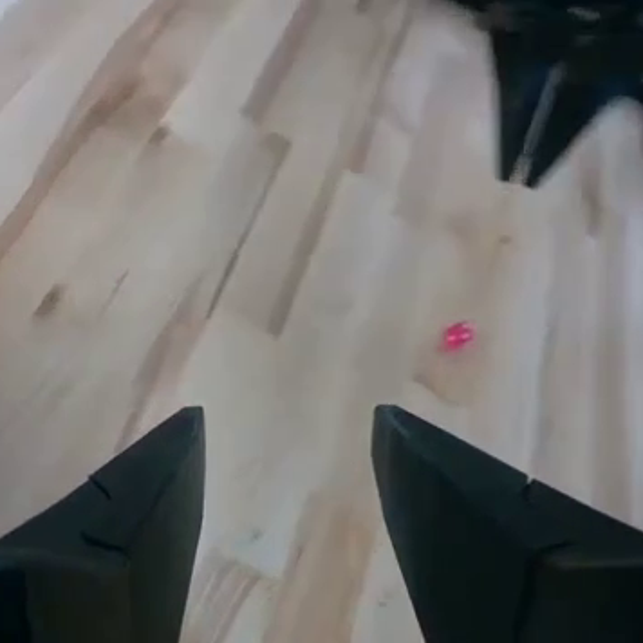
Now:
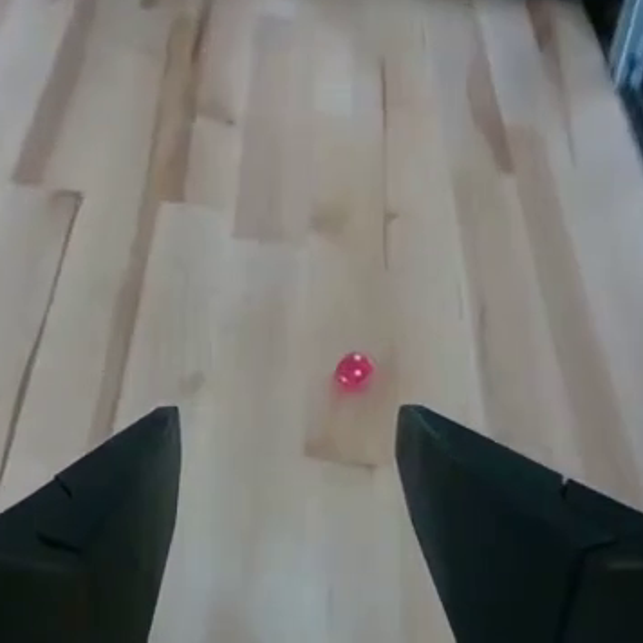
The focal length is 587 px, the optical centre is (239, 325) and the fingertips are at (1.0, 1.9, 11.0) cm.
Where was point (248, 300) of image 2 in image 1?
[393, 262]
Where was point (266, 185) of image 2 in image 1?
[420, 184]
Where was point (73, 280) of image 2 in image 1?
[274, 205]
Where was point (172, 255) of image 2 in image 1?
[346, 211]
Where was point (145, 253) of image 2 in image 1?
[327, 203]
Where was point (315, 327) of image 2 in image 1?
[433, 296]
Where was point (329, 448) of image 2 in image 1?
[430, 382]
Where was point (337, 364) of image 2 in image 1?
[448, 326]
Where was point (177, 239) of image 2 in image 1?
[352, 201]
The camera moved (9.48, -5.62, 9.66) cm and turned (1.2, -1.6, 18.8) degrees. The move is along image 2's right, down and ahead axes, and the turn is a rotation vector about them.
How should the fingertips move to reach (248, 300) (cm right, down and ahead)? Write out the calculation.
Match in image 1: (393, 262)
Lens distortion: small
Corrected for the turn = (393, 262) rotated by (-1.2, 1.6, -18.8) degrees = (383, 225)
Shift in x = 383 - 248 = 135 px
Pixels from centre = 383 - 239 = 144 px
Depth = (focal length × move right - pixels from centre × move ahead) / shift = (587 × 9.48 - 144 × 9.66) / 135 = (5564.76 - 1391.04) / 135 = 4173.72 / 135 = 30.9 cm
Right of the camera = (x - centre x) × depth / focal length = (248 - 239) × 30.9 / 587 = 0.5 cm
Down from the camera = (y - centre y) × depth / focal length = (300 - 325) × 30.9 / 587 = -1.3 cm
Offset = (right, down, depth) - fingertips = (0.5, -1.3, 30.9) - (1.0, 1.9, 11.0) = (-0.5, -3.2, 19.9) cm
Would the fingertips close on that exact spot? no
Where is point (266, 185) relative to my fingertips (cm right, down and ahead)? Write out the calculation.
Match in image 1: (420, 184)
Lens distortion: small
Corrected for the turn = (420, 184) rotated by (-1.2, 1.6, -18.8) degrees = (383, 142)
Shift in x = 383 - 266 = 117 px
Pixels from centre = 383 - 239 = 144 px
Depth = (focal length × move right - pixels from centre × move ahead) / shift = (587 × 9.48 - 144 × 9.66) / 117 = (5564.76 - 1391.04) / 117 = 4173.72 / 117 = 35.7 cm
Right of the camera = (x - centre x) × depth / focal length = (266 - 239) × 35.7 / 587 = 1.6 cm
Down from the camera = (y - centre y) × depth / focal length = (185 - 325) × 35.7 / 587 = -8.5 cm
Offset = (right, down, depth) - fingertips = (1.6, -8.5, 35.7) - (1.0, 1.9, 11.0) = (0.6, -10.4, 24.7) cm
Would the fingertips close on that exact spot? no
